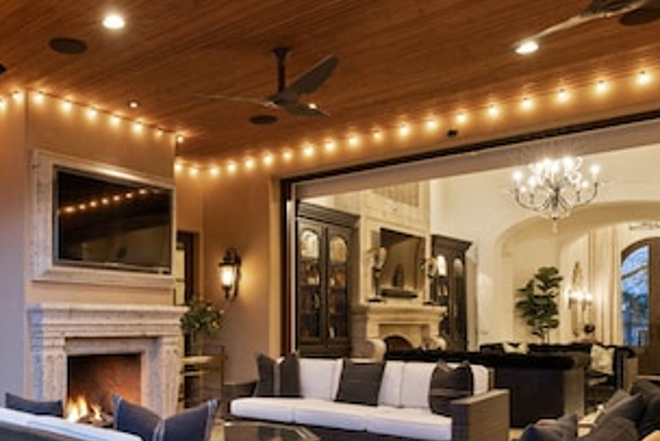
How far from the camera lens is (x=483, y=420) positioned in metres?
5.04

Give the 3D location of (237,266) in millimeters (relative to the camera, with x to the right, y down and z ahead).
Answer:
(-1256, 617, 8132)

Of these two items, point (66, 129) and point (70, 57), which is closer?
point (70, 57)

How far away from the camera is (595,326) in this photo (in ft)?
45.9

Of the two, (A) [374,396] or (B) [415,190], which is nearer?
(A) [374,396]

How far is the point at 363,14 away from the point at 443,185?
8.97m

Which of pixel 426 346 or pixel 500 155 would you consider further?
pixel 426 346

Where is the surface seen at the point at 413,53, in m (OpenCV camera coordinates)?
(0.59, -1.28, 5.35)

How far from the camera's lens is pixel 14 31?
430 centimetres

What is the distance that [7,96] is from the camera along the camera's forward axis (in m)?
5.57

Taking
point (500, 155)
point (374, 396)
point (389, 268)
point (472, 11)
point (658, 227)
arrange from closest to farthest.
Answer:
point (472, 11)
point (374, 396)
point (500, 155)
point (389, 268)
point (658, 227)

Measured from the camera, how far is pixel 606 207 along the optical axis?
39.5ft

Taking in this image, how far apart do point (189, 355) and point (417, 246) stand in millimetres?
5249

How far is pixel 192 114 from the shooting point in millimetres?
6398

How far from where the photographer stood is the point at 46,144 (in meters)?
5.57

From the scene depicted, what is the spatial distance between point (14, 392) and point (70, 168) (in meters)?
2.21

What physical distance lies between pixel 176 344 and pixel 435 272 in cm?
649

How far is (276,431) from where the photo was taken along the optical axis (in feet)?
14.1

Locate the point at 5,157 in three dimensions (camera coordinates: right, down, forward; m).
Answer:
(-3.12, -0.63, 5.53)

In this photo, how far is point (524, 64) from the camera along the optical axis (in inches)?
227

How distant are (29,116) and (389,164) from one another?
414 cm

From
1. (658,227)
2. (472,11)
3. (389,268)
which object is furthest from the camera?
(658,227)

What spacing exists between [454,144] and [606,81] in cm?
148
